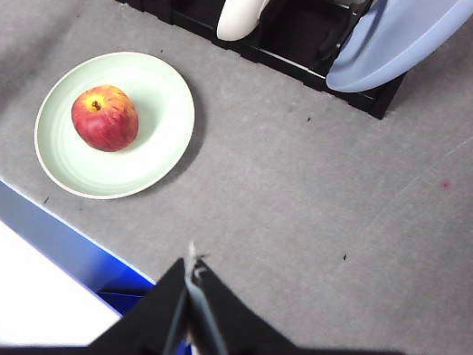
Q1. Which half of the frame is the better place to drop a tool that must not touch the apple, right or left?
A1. right

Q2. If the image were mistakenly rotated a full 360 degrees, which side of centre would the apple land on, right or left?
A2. left

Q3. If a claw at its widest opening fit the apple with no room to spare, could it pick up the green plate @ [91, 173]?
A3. no

